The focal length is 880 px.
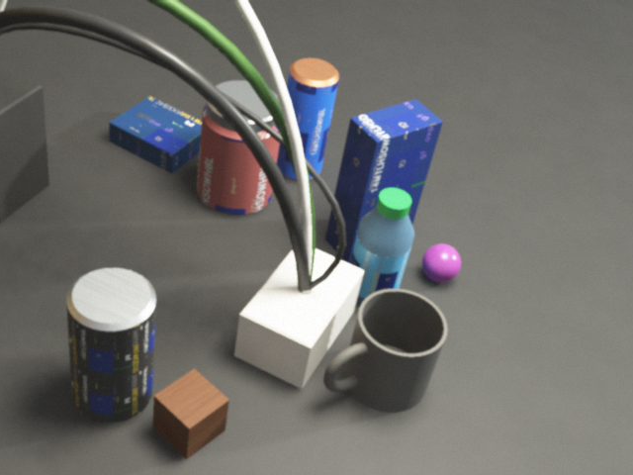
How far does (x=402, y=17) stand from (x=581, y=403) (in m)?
0.72

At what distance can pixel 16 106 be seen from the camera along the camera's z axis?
0.83 m

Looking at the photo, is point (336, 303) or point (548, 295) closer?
point (336, 303)

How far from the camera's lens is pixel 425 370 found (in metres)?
0.76

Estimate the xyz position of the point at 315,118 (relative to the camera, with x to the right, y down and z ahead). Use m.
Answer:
(-0.002, -0.128, 0.948)

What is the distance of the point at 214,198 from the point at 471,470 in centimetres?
38.5

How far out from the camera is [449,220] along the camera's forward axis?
998mm

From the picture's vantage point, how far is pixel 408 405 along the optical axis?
2.574 ft

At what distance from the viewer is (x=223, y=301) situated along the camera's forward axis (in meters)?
0.85

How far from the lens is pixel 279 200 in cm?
71.7

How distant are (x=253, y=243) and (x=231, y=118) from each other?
274 mm

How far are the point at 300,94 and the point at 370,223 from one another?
7.39 inches

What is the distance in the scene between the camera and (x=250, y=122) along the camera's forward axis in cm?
86.9

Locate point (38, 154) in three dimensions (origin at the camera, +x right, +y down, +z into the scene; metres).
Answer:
(-0.280, -0.083, 0.896)

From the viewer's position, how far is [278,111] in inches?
27.53

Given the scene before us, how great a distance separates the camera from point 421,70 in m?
1.24

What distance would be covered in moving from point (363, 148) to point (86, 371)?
0.33 m

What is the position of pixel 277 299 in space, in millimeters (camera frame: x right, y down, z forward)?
(-35, 55, 784)

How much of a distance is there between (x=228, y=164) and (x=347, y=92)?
0.32m
